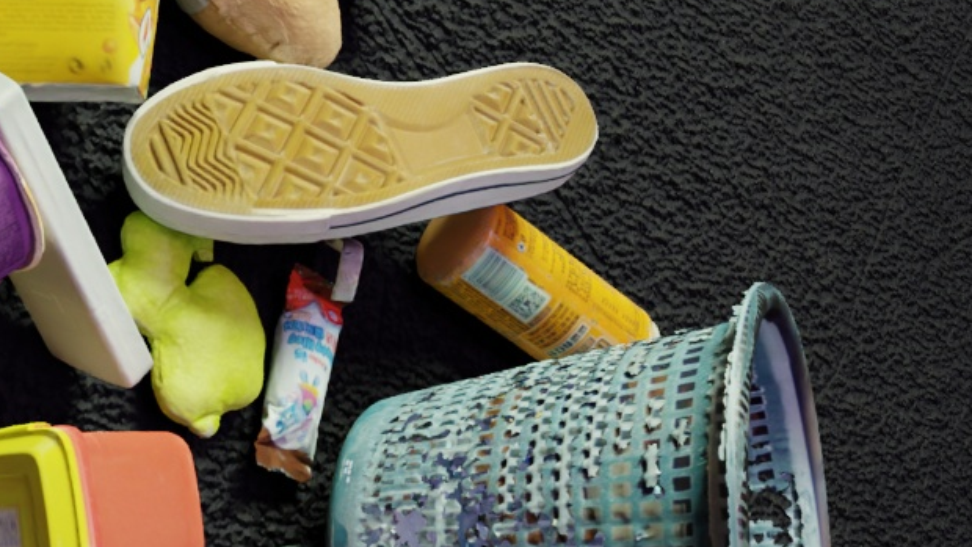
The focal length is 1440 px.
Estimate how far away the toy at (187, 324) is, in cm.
66.7
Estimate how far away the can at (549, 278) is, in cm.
79.4
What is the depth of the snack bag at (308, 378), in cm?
70.4
